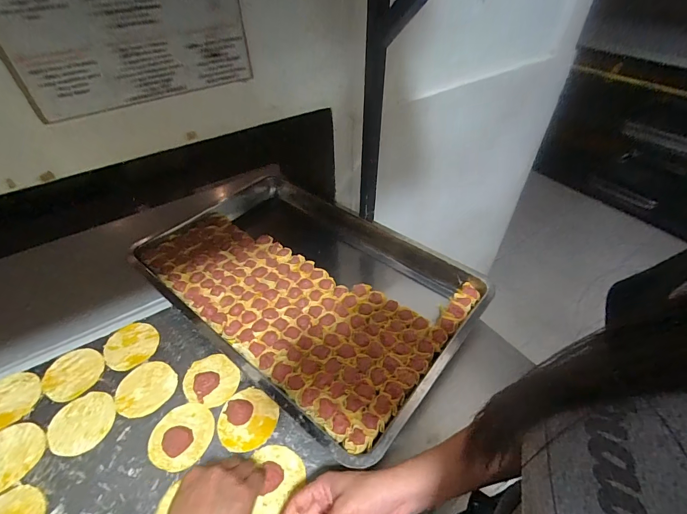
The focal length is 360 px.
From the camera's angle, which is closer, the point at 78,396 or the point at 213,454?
the point at 213,454

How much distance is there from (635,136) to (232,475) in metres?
2.022

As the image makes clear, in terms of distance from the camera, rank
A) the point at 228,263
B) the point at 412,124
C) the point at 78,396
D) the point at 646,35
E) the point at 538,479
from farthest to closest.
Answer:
1. the point at 646,35
2. the point at 412,124
3. the point at 228,263
4. the point at 78,396
5. the point at 538,479

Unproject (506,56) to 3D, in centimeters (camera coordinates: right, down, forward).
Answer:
(35.5, -43.8, 77.8)

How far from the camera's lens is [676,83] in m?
1.388

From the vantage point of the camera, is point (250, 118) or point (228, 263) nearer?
point (250, 118)

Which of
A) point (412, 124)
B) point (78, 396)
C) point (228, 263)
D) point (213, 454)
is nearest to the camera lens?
point (213, 454)

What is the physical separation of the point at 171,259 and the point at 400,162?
60.7 cm

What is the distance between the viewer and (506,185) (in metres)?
1.280

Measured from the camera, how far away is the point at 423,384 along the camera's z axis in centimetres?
48.5

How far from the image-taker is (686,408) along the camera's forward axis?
0.522 feet

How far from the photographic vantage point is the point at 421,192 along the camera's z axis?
1.116m

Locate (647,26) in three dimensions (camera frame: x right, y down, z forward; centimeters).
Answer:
(87.3, -66.3, 102.4)

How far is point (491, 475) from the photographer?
35.6 cm

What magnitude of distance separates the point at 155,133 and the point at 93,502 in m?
0.483

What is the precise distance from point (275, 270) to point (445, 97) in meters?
0.521

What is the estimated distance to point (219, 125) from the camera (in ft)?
1.813

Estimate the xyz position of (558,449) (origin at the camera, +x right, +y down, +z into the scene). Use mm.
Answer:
(119, 106, 197)

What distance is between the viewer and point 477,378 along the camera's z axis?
56.8 centimetres

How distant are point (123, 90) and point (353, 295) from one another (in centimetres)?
44.2

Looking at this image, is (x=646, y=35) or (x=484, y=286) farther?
(x=646, y=35)

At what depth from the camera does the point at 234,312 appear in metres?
0.597

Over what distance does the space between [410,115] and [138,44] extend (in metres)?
0.514
